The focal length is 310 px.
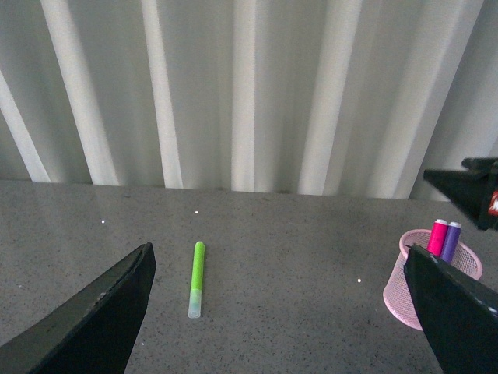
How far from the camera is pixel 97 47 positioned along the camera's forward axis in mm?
532

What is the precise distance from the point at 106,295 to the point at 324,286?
1.389 ft

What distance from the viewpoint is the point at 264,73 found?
1.762 ft

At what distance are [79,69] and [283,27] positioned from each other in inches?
14.01

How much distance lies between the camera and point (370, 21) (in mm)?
493

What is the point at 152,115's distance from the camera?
613mm

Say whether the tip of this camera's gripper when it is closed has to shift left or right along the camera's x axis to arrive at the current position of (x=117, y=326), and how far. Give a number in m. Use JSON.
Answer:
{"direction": "left", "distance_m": 0.042}

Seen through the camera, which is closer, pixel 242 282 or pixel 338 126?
pixel 242 282

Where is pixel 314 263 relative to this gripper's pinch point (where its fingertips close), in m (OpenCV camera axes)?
(0.094, 0.093, 0.391)

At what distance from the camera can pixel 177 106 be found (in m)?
0.567

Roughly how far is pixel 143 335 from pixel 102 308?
354 millimetres

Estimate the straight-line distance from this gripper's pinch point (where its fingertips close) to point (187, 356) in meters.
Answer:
0.315

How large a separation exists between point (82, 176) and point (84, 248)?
27.1cm

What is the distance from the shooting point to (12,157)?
0.672 metres

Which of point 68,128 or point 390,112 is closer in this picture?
point 390,112

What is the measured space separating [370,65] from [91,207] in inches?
23.07

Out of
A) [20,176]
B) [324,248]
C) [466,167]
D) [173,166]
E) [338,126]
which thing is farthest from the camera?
[20,176]

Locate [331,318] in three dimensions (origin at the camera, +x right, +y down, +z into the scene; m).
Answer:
(0.109, 0.167, 0.409)

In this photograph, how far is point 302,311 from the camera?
0.416m

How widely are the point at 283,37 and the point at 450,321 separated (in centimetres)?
53.0

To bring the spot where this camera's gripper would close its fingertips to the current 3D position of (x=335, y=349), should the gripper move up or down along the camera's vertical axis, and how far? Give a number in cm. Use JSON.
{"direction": "down", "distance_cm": 16.9}

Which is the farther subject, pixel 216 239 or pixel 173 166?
pixel 173 166

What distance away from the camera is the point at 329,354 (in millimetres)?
364

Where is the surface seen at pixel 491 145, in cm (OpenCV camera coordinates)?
(46.0, -8.7, 58.3)

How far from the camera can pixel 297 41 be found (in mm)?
537

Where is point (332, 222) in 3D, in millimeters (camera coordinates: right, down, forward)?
(158, 60, 587)

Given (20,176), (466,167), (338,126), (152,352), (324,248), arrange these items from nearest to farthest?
(466,167)
(152,352)
(324,248)
(338,126)
(20,176)
